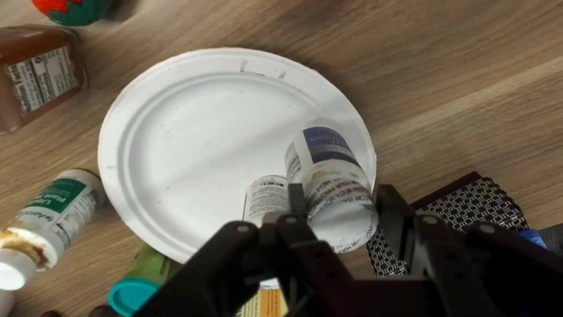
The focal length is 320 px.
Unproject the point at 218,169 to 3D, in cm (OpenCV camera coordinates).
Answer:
(-5.5, 0.8, 27.5)

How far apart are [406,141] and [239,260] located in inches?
7.94

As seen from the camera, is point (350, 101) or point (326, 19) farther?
point (350, 101)

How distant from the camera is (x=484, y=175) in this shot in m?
0.282

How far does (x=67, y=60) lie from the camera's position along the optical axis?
0.690 feet

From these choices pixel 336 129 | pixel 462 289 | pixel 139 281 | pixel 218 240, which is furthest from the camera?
pixel 139 281

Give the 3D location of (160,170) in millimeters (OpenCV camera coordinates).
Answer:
(-103, 8, 273)

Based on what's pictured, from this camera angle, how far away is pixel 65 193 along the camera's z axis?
0.813ft

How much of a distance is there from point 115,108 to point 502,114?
29.0 cm

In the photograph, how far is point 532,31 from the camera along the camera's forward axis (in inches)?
8.65

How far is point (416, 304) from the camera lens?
0.086 metres

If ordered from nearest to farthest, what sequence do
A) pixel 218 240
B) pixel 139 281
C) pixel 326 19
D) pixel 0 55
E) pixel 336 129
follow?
pixel 218 240, pixel 0 55, pixel 326 19, pixel 336 129, pixel 139 281

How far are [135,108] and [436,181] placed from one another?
0.833 ft

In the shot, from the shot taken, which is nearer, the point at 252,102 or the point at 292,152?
the point at 292,152

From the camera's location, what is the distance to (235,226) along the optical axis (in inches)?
4.68

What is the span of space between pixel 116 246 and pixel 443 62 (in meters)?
0.336

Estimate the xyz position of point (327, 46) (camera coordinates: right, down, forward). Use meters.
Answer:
(0.031, -0.079, 0.225)

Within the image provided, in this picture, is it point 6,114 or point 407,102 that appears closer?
point 6,114

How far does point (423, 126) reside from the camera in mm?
257

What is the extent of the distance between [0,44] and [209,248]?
162 millimetres

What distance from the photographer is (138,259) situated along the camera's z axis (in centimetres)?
29.7

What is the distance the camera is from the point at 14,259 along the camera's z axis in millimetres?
203

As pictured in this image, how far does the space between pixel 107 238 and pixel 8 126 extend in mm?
181
